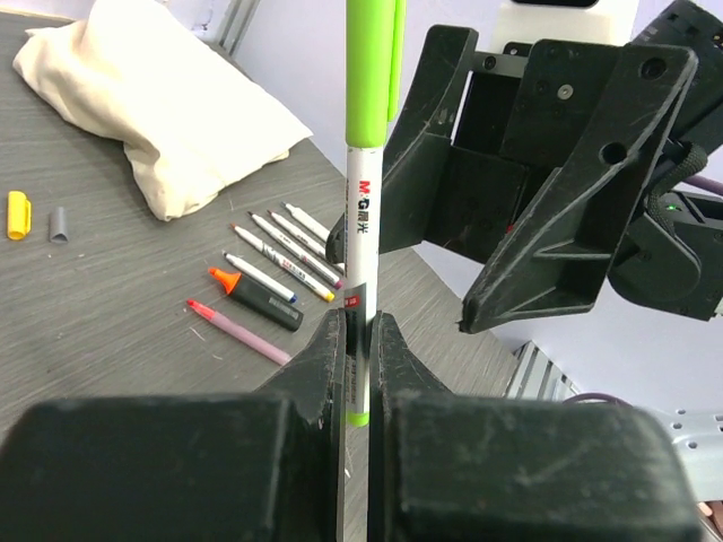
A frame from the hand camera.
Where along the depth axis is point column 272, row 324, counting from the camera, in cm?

42.4

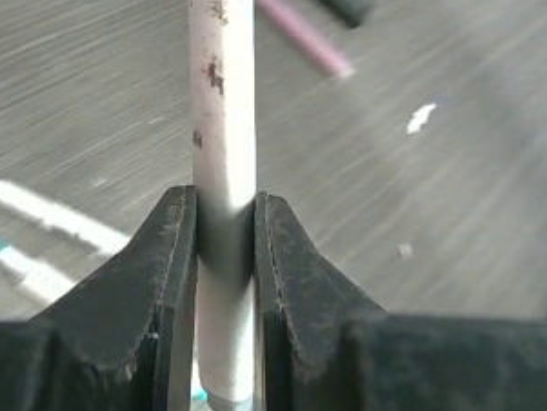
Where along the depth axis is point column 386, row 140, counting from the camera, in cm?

42.6

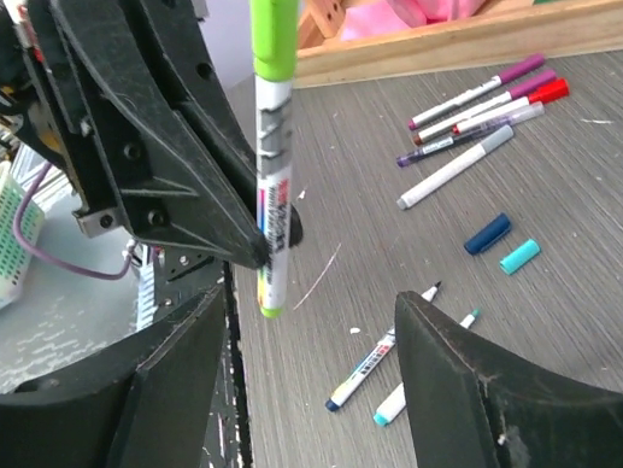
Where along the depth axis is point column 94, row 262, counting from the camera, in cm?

68.8

